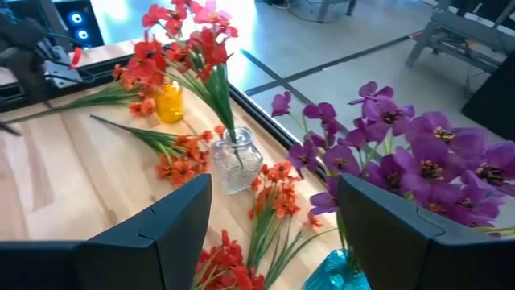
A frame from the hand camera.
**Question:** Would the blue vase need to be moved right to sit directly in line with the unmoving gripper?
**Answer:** No

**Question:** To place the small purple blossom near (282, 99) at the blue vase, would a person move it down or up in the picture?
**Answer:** Down

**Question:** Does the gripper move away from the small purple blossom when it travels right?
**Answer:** No

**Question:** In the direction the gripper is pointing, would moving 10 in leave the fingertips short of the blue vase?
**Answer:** No

